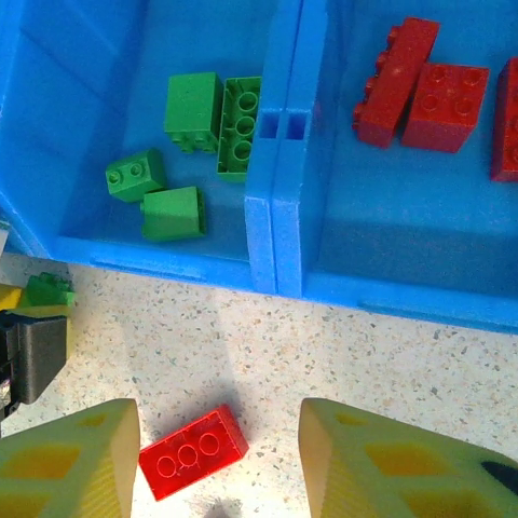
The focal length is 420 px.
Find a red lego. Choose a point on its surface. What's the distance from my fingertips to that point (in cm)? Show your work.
Where the fingertips would meet: at (218, 420), depth ~ 9.3 cm
Red lego: at (191, 451), depth ~ 25.6 cm
Ahead = object depth - fingertip depth = 25.6 - 9.3 = 16.3 cm
Right of the fingertips ~ -1.4 cm
Down from the fingertips ~ 8.0 cm
Total distance = sqrt(ahead**2 + right**2 + down**2) = sqrt(16.3**2 + (-1.4)**2 + 8.0**2) = 18.2 cm
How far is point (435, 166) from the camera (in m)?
0.249
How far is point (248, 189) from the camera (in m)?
0.167
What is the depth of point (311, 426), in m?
0.083
